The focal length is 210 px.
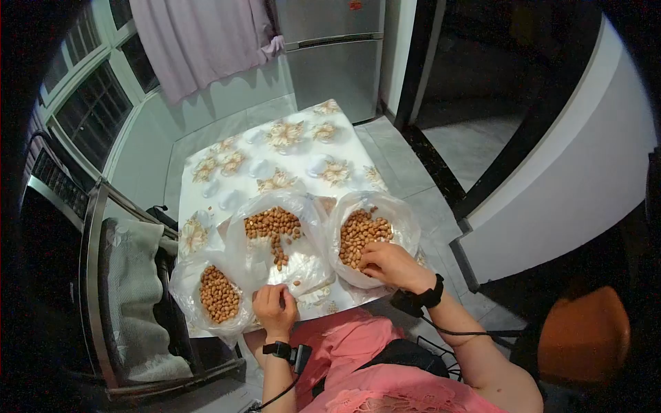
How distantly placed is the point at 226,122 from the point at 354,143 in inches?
52.58

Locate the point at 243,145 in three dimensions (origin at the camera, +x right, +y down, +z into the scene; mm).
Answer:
(-321, -183, 614)

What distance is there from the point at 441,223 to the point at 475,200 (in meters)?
0.23

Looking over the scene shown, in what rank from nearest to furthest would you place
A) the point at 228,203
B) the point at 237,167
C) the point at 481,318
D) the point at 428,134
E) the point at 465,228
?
1. the point at 228,203
2. the point at 237,167
3. the point at 481,318
4. the point at 465,228
5. the point at 428,134

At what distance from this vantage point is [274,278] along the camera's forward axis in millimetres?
422

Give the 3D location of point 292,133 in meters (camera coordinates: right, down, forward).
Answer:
(-0.157, -0.218, 0.629)

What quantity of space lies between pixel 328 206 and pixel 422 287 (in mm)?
279

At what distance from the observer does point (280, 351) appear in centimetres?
32.7

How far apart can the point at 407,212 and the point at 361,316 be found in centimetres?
29.7

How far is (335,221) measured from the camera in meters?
0.39

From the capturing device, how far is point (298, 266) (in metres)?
0.43

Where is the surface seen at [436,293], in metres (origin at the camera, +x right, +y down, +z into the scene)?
(0.161, 0.155, 0.310)

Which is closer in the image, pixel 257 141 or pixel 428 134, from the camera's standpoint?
pixel 257 141

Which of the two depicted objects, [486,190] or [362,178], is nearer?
[362,178]

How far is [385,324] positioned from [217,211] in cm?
55.5

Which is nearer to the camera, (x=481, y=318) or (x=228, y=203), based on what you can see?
(x=228, y=203)

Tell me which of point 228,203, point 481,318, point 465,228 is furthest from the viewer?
point 465,228

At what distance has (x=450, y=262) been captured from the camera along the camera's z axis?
0.93 meters

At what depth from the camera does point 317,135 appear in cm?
62.0

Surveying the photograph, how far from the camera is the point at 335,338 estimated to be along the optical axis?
464 millimetres

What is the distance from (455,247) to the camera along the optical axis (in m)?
0.93

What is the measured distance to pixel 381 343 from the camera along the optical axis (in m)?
0.45

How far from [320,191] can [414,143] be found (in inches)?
40.41
